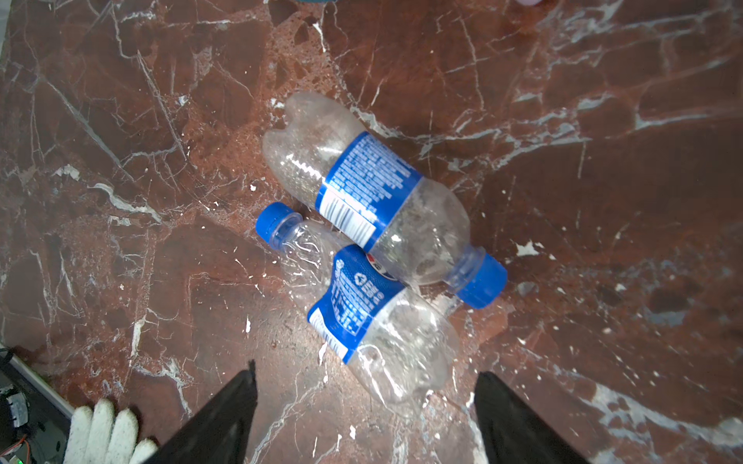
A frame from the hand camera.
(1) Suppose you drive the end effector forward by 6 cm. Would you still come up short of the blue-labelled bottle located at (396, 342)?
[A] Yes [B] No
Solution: B
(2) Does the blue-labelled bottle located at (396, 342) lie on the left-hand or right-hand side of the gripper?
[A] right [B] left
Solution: A
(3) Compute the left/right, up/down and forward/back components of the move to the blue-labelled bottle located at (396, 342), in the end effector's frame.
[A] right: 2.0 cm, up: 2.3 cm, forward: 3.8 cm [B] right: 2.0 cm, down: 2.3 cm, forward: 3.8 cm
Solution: B
